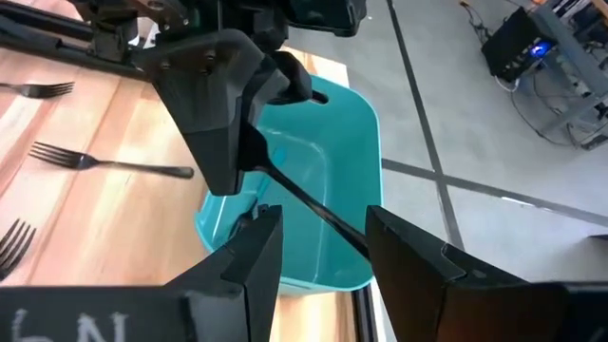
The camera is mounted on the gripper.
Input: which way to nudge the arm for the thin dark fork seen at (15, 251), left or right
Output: left
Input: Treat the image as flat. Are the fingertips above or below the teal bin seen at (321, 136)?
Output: below
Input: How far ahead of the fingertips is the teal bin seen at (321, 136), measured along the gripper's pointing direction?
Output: 0.388 metres
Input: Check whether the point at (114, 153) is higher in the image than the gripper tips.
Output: yes
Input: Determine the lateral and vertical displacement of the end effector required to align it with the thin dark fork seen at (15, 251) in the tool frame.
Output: left by 0.295 metres, down by 0.126 metres
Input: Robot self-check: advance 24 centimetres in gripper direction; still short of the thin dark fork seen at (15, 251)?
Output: no
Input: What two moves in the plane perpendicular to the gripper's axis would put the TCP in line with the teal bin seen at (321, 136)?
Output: right by 0.019 metres, down by 0.068 metres
